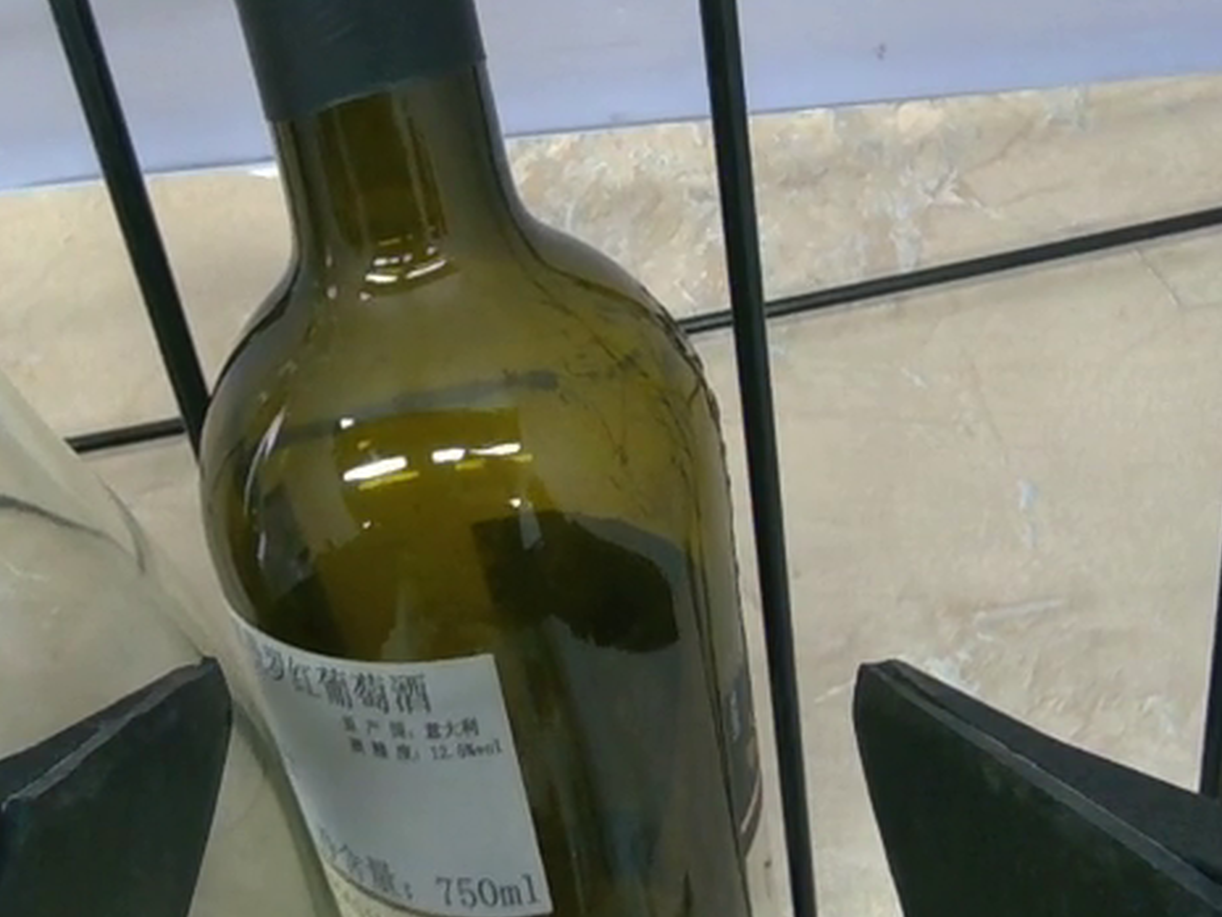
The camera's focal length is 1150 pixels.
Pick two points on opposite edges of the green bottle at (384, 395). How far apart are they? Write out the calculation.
True span: about 6.5 cm
Opposite edges: (205, 415), (696, 361)
Span in pixels = sqrt((696 - 205)^2 + (415 - 361)^2) = 494 px
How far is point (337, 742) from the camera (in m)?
0.146
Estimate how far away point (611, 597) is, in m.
0.141
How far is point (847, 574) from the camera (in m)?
0.310
